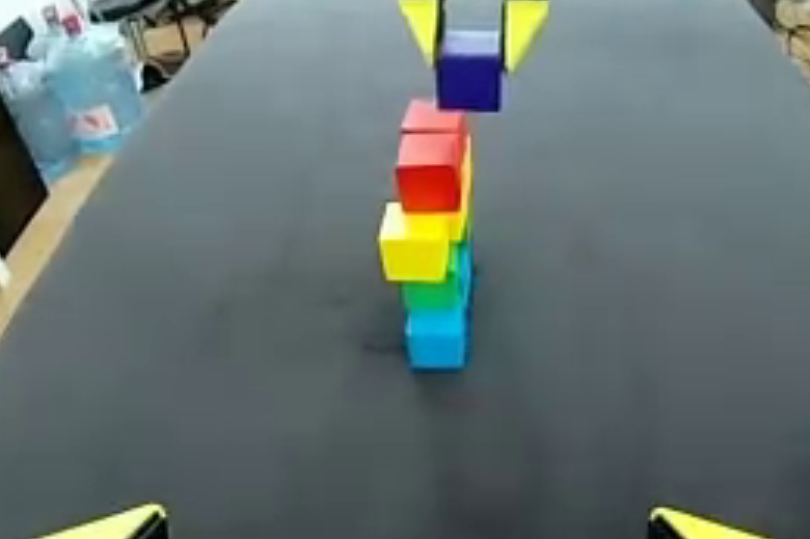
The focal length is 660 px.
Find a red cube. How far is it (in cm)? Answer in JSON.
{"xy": [431, 157], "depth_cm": 32.6}
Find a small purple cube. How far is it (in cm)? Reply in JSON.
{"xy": [475, 54], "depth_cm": 29.5}
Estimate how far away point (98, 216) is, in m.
0.527
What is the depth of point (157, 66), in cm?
253.5
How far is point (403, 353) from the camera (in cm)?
38.7
